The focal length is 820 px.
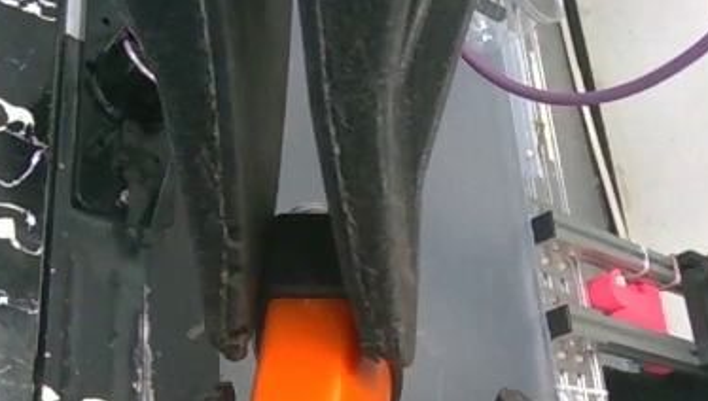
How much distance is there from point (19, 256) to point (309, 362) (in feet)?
1.406

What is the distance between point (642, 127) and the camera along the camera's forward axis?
8.630ft

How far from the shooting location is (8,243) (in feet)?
1.615

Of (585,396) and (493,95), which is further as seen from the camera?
(493,95)

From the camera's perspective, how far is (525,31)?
1.031m

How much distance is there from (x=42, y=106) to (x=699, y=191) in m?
2.251

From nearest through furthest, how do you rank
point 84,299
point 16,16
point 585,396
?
point 84,299 → point 16,16 → point 585,396

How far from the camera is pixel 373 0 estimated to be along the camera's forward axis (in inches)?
3.65

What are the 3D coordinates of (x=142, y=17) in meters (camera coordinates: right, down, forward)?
(-0.024, -0.020, 0.096)

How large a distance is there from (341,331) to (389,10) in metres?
0.045

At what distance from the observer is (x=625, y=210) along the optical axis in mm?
2612

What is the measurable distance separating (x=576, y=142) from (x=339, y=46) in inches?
106.54

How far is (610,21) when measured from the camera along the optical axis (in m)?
2.795

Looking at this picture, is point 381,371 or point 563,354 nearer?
point 381,371

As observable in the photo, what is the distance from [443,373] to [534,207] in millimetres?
276

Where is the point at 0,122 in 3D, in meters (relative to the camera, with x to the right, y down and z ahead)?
(-0.220, -0.048, 0.525)

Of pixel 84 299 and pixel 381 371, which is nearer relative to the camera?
pixel 381 371

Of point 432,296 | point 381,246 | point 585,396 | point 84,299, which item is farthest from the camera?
point 585,396

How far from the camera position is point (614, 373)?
1058mm

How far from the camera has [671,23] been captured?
262.8 centimetres

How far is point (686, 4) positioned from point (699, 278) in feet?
6.009

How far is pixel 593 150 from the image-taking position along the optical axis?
2.733 m

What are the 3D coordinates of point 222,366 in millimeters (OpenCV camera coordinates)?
(-89, 113, 550)
